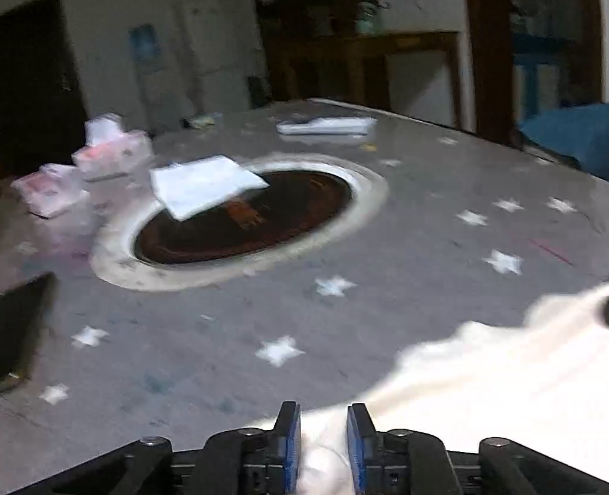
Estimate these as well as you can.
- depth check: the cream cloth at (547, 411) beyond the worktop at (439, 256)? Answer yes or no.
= no
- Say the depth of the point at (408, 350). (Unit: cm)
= 23.0
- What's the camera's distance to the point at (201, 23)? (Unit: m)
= 4.001
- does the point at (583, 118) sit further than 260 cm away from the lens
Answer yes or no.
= no
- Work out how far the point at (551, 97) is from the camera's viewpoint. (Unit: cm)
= 290.1
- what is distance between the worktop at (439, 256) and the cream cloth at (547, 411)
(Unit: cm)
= 16.0
